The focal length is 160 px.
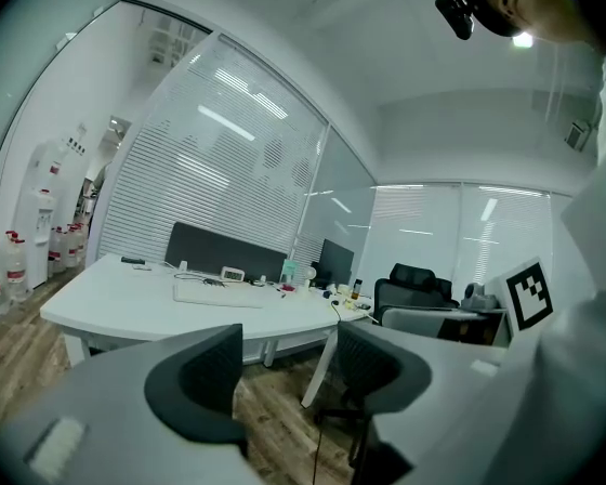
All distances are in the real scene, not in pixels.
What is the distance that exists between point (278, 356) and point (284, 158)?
183.7 centimetres

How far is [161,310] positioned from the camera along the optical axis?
362 mm

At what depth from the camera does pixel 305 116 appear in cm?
131.2

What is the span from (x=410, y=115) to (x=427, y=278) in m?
3.118

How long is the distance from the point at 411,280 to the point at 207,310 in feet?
4.296

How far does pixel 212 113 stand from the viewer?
0.785 meters

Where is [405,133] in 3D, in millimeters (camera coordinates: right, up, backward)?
(1791, 1909, -2303)

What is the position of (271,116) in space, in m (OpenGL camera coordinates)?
(-0.241, 0.978, -1.074)

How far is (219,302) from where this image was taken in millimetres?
552

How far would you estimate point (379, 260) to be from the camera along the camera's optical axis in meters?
2.183

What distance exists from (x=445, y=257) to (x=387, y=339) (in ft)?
7.876

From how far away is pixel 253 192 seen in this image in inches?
42.47

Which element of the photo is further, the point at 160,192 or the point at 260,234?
the point at 260,234

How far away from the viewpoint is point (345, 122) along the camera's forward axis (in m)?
1.707

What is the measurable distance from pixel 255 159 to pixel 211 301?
953 millimetres

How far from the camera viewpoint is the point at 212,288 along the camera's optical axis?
0.647 metres

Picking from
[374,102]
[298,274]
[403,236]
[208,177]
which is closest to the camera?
[208,177]

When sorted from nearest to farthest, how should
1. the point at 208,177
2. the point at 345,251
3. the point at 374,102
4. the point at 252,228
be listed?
1. the point at 208,177
2. the point at 252,228
3. the point at 345,251
4. the point at 374,102

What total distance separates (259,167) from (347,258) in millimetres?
1276

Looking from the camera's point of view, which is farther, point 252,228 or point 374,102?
point 374,102

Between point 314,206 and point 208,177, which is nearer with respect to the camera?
point 208,177

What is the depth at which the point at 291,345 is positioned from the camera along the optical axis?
1.560 meters

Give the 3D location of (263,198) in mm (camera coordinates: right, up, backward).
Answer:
(-283, 317, -1138)
